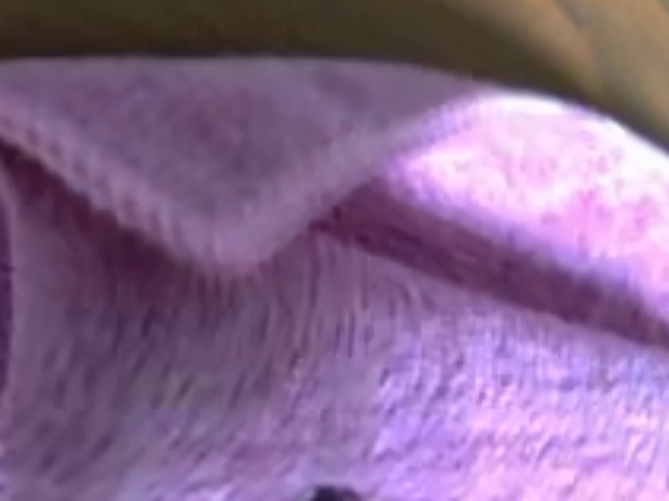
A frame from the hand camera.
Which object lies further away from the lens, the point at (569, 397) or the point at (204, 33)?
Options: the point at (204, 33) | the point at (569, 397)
the point at (569, 397)
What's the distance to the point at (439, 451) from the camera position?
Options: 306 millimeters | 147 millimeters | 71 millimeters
147 millimeters
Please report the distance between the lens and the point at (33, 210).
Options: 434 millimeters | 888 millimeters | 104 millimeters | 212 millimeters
104 millimeters
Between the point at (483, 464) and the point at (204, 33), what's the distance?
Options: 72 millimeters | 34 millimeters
72 millimeters
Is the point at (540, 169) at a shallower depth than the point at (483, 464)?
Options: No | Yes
No
